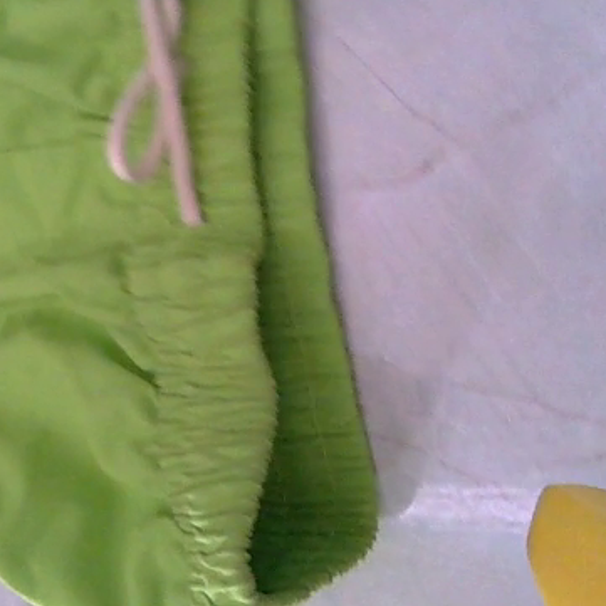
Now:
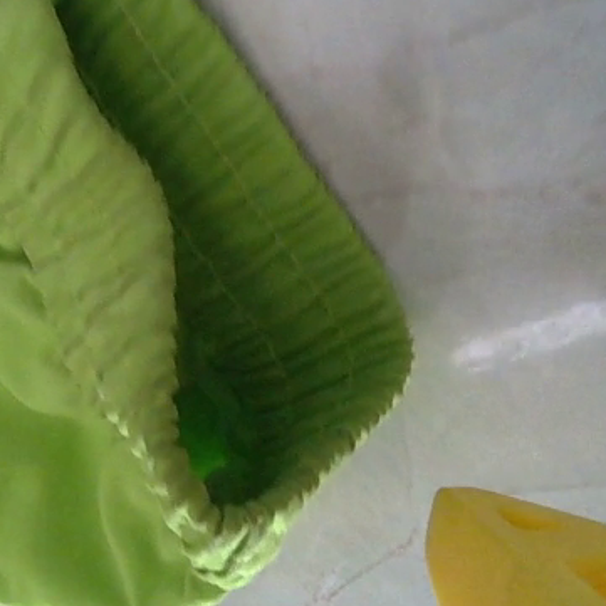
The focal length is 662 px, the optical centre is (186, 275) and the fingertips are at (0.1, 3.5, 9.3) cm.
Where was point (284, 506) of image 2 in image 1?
[289, 603]
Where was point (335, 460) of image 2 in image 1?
[320, 586]
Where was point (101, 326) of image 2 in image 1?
[206, 455]
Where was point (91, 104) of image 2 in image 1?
[258, 338]
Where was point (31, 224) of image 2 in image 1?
[176, 371]
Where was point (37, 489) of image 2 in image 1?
[78, 525]
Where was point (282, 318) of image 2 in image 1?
[302, 482]
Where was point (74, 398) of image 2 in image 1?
[150, 482]
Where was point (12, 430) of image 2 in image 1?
[66, 475]
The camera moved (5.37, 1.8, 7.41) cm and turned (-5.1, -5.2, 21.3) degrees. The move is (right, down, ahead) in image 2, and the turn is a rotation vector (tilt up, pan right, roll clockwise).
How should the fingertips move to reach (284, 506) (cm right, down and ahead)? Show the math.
In image 1: (289, 603)
Lens distortion: small
Without the rotation = (289, 603) rotated by (5.1, 5.2, -21.3) degrees = (447, 472)
Shift in x = 447 - 284 = 163 px
Pixels from centre = 447 - 186 = 261 px
Depth = (focal length · move right - pixels from centre · move ahead) / shift = (662 · 5.37 - 261 · 7.41) / 163 = (3554.94 - 1934.01) / 163 = 1620.93 / 163 = 9.9 cm
Right of the camera = (x - centre x) · depth / focal length = (284 - 186) · 9.9 / 662 = 1.5 cm
Down from the camera = (y - centre y) · depth / focal length = (506 - 275) · 9.9 / 662 = 3.5 cm
Offset = (right, down, depth) - fingertips = (1.5, 3.5, 9.9) - (0.1, 3.5, 9.3) = (1.4, 0.0, 0.6) cm
Would the fingertips close on that exact spot? maybe
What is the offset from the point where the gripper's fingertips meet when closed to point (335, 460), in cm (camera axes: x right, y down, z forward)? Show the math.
In image 1: (320, 586)
Lens distortion: small
Without the rotation = (320, 586) rotated by (5.1, 5.2, -21.3) degrees = (471, 446)
Shift in x = 471 - 335 = 136 px
Pixels from centre = 471 - 186 = 285 px
Depth = (focal length · move right - pixels from centre · move ahead) / shift = (662 · 5.37 - 285 · 7.41) / 136 = (3554.94 - 2111.85) / 136 = 1443.09 / 136 = 10.6 cm
Right of the camera = (x - centre x) · depth / focal length = (335 - 186) · 10.6 / 662 = 2.4 cm
Down from the camera = (y - centre y) · depth / focal length = (460 - 275) · 10.6 / 662 = 3.0 cm
Offset = (right, down, depth) - fingertips = (2.4, 3.0, 10.6) - (0.1, 3.5, 9.3) = (2.3, -0.5, 1.3) cm
Would the fingertips close on that exact spot? maybe
